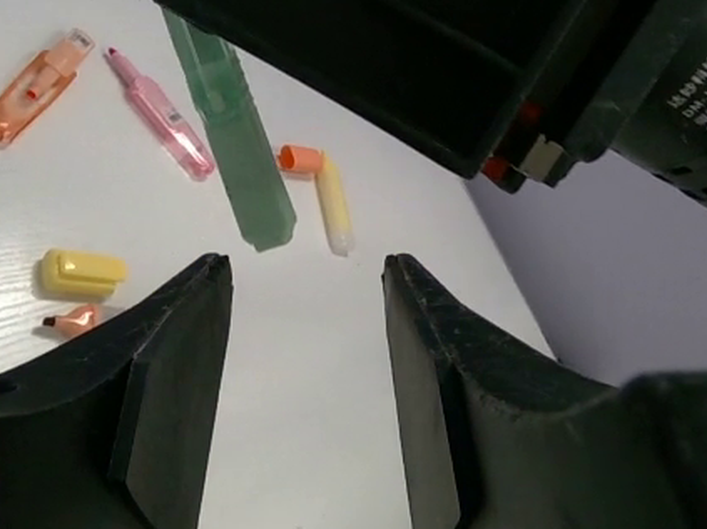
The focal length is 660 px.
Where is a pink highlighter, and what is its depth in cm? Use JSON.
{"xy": [146, 95], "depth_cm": 47.4}
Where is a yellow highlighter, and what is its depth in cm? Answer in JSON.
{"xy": [67, 271], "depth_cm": 35.4}
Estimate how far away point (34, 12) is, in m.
0.447
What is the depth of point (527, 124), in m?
0.142
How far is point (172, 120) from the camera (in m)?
0.482
